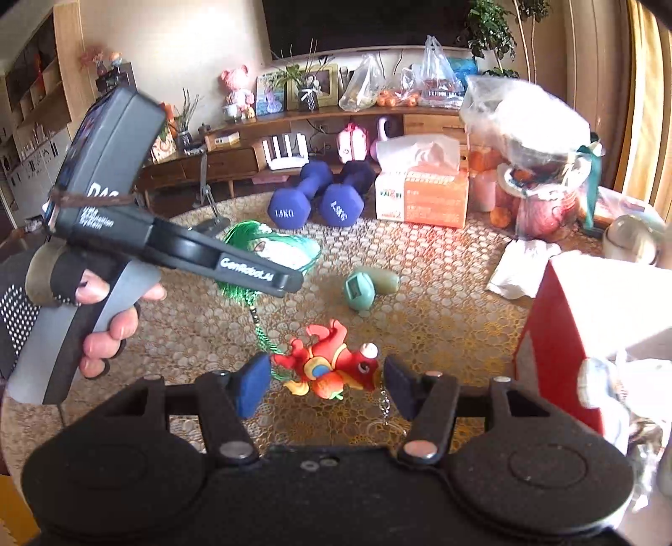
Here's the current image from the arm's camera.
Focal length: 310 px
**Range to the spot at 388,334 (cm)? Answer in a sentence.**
I'd say 28.9 centimetres.

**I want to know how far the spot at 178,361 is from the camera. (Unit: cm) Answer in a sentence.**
I'd say 29.0 centimetres.

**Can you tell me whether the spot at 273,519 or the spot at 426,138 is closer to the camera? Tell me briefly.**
The spot at 273,519, by the look of it.

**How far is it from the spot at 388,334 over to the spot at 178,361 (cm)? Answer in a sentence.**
That's roughly 21.4 centimetres.

